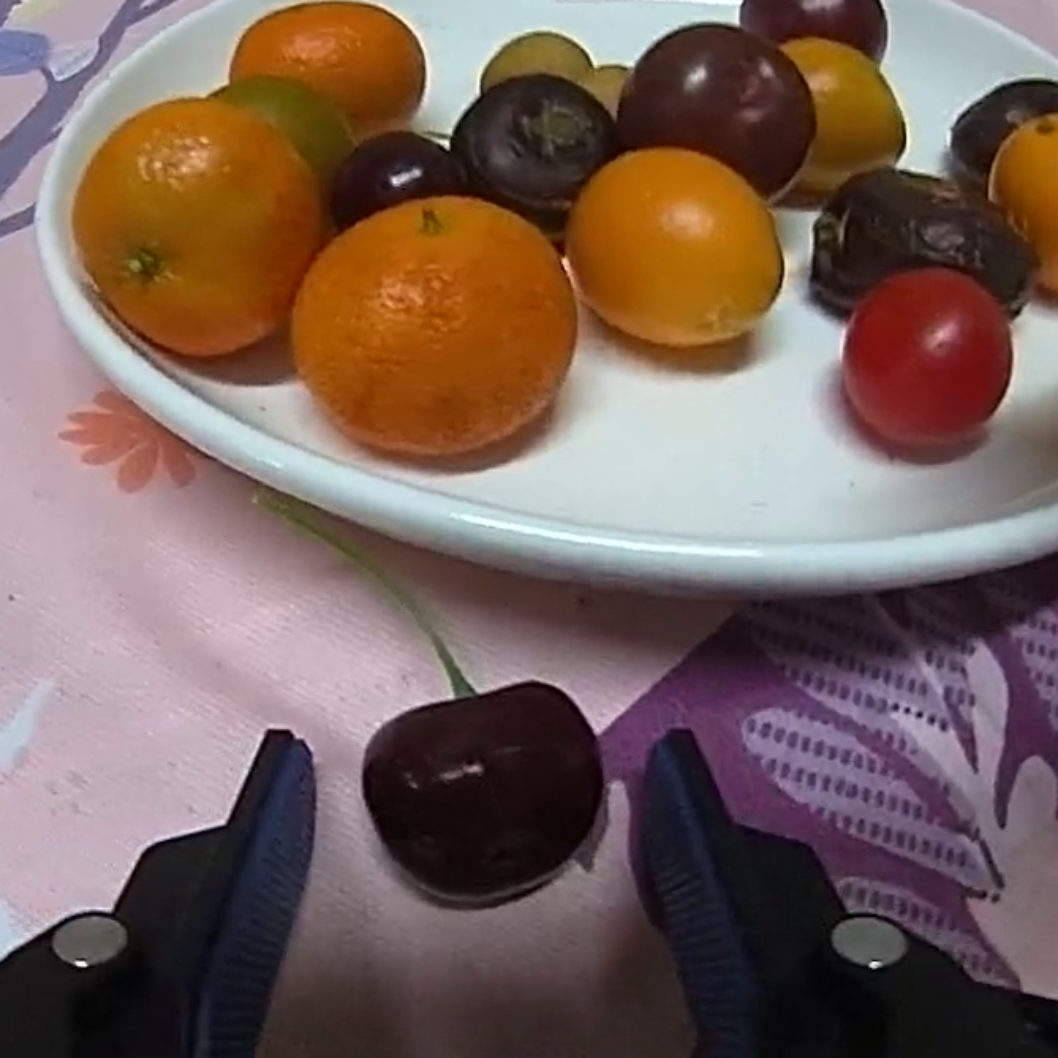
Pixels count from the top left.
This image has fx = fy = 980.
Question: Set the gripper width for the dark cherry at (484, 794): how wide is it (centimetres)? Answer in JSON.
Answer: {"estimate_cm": 2.7}

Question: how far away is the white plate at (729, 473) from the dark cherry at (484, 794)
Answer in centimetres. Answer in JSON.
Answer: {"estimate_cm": 7.3}

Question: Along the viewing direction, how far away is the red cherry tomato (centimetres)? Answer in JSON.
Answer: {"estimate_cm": 14.0}

